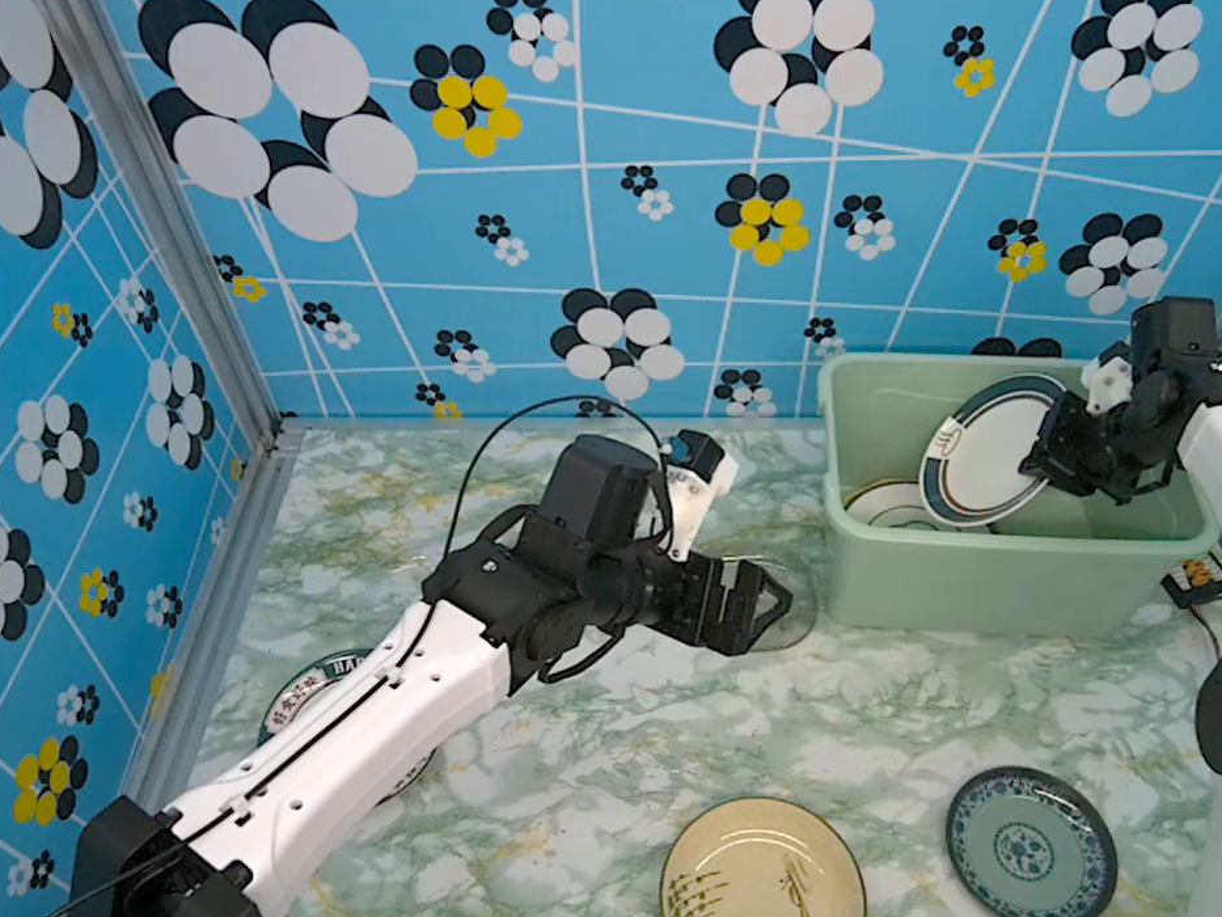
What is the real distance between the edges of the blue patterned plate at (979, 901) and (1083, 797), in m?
0.145
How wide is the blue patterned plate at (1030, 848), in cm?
15.2
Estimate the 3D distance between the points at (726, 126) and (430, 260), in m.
0.368
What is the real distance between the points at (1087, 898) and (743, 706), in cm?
35.0
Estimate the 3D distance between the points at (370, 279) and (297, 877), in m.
0.800
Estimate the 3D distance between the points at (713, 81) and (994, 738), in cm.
70.0
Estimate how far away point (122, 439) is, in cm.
97.4
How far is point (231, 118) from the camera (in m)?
0.958
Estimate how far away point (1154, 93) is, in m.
0.940
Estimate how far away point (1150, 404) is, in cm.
72.3
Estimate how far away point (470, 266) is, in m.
1.095
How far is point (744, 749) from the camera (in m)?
0.947
